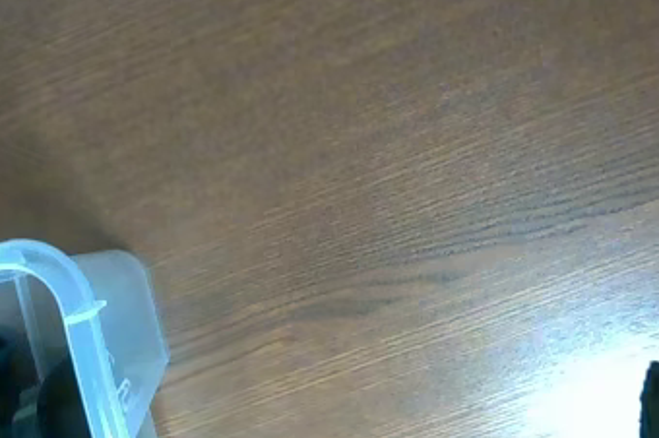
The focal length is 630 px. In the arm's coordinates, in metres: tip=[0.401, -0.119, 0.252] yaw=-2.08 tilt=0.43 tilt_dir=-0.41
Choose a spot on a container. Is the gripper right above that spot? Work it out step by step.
Container: pixel (86, 311)
Where the gripper would land: (313, 242)
Gap right in the picture ≈ -0.080 m
Gap up in the picture ≈ -0.013 m
Picture right, in the arm's axes = (cos(yaw), sin(yaw)) = (cos(-2.08), sin(-2.08)) = (-0.487, -0.873)
Picture up, in the arm's axes = (-sin(yaw), cos(yaw)) = (0.873, -0.487)
Move = gap right × picture right + gap up × picture up = -0.080 × (-0.487, -0.873) + (-0.013) × (0.873, -0.487) = (0.028, 0.076) m
Goal = tip + move = (0.401, -0.119) + (0.028, 0.076) = (0.429, -0.043) m
Length of the move = √(0.028² + 0.076²) = 0.081 m
Lined up (within 0.02 m)? 0.081 ≥ 0.02, so no
